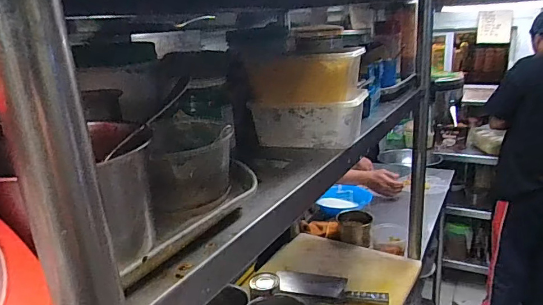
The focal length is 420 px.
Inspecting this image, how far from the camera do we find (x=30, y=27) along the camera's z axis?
0.193m

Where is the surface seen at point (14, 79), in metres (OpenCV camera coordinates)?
(-0.119, -0.034, 0.193)

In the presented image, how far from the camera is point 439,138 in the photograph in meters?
2.240

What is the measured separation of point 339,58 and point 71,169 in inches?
16.71

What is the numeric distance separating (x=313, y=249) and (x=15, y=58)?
1.199 meters

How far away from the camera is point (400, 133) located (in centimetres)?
240.6

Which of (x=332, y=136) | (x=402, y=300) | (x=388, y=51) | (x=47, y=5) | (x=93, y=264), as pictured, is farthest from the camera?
(x=402, y=300)

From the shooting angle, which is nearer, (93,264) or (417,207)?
(93,264)

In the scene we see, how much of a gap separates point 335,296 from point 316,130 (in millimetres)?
612

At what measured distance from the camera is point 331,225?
1.370 m

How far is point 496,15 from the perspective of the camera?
7.615ft

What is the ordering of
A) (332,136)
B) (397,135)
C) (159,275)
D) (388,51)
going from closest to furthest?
1. (159,275)
2. (332,136)
3. (388,51)
4. (397,135)

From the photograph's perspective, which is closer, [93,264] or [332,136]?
[93,264]

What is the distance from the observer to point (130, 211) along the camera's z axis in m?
0.338

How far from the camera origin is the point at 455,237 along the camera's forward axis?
7.411ft

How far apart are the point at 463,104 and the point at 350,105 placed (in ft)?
6.874

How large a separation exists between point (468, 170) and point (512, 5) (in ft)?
3.018

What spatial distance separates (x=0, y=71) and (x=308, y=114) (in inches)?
17.72

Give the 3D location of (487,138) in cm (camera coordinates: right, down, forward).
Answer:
(106.8, -6.8, 206.0)

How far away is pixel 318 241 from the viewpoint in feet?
4.304

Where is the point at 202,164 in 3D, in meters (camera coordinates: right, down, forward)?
(-0.067, 0.012, 0.400)

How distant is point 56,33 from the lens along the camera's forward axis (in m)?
0.202

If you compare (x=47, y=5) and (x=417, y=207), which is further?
(x=417, y=207)
